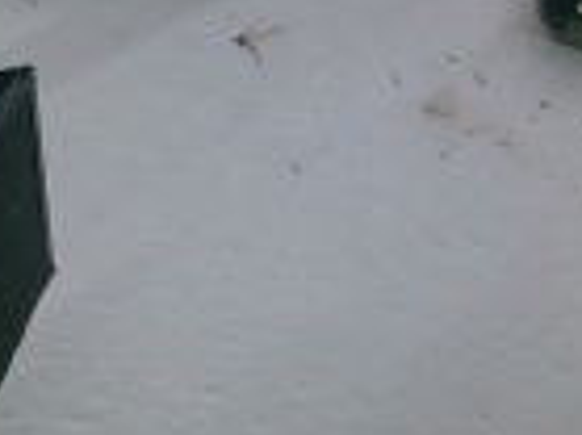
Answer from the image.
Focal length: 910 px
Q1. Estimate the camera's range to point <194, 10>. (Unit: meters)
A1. 0.233

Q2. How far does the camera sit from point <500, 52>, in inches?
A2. 9.0

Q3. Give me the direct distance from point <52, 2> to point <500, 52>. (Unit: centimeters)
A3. 11.7

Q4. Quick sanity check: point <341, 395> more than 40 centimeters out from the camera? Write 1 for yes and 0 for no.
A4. 0

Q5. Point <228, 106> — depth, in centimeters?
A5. 21.1

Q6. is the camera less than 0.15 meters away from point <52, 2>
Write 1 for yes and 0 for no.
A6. 0

